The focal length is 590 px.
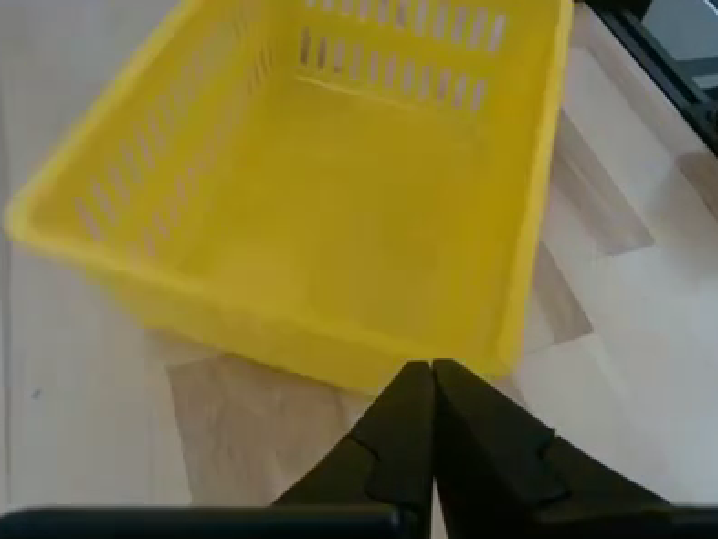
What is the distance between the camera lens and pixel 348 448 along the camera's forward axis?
0.231 feet

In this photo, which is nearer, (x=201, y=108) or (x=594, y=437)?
(x=594, y=437)

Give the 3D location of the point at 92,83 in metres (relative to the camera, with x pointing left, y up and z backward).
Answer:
(0.106, 0.074, -0.241)

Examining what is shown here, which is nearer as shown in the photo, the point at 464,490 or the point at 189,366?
the point at 464,490

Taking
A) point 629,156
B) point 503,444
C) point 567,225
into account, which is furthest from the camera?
point 629,156

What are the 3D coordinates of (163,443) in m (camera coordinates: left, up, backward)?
(0.054, -0.048, -0.163)

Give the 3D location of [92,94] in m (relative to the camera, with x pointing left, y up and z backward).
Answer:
(0.104, 0.069, -0.237)

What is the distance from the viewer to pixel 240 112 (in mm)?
220

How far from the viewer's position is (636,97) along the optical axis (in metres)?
0.267

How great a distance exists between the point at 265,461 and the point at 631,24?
279 millimetres

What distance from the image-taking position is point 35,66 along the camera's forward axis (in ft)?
0.798

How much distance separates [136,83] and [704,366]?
19.6cm

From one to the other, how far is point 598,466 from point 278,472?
0.373 feet

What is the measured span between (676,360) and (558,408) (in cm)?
4.8

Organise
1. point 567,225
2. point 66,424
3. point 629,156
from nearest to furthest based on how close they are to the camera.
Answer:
point 66,424, point 567,225, point 629,156

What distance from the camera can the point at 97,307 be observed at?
185 millimetres

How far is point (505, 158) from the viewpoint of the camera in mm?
215

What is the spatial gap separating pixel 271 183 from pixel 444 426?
0.150 meters

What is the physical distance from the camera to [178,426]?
6.55 inches

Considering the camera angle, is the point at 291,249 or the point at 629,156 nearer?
the point at 291,249

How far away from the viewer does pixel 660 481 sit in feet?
0.553

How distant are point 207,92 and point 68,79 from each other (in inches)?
3.21

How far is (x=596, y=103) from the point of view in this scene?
0.262 metres
